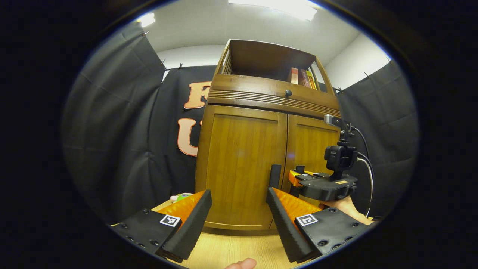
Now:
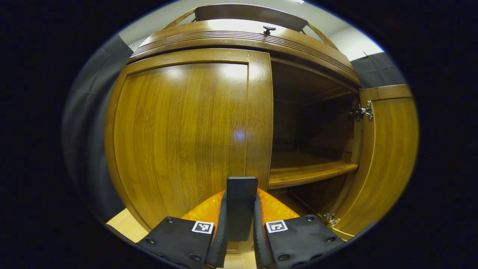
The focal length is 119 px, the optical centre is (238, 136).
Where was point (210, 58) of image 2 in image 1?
[262, 118]
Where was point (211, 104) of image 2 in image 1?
[264, 141]
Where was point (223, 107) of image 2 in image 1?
[268, 142]
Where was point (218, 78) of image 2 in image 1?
[266, 129]
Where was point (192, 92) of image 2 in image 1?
[256, 135]
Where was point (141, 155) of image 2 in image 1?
[229, 160]
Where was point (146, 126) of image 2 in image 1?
[234, 147]
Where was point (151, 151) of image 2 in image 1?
[236, 158]
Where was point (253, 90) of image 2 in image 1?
[279, 136]
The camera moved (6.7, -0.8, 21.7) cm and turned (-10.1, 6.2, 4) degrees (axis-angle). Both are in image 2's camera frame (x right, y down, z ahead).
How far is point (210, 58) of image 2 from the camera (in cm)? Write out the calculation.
In image 1: (262, 118)
Lens distortion: too large to triangulate
Depth by eye ~ 12.6 cm
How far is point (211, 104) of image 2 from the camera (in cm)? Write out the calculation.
In image 1: (264, 141)
Lens distortion: too large to triangulate
Depth by eye ~ 12.7 cm
